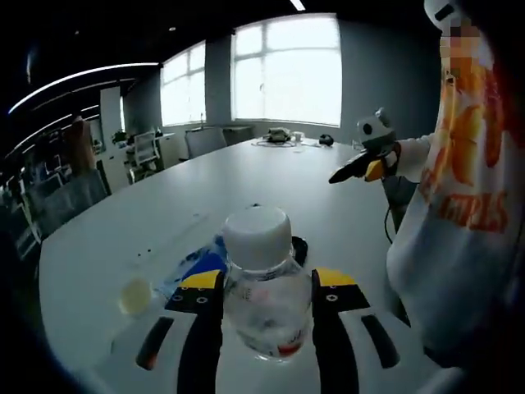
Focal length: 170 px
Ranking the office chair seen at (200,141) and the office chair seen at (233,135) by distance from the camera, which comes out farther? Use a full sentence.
Given the office chair seen at (200,141) and the office chair seen at (233,135), the farther one from the lens is the office chair seen at (233,135).
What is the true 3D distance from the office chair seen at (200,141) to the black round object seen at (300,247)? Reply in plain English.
Straight-line distance, the office chair seen at (200,141) to the black round object seen at (300,247): 1360 mm.
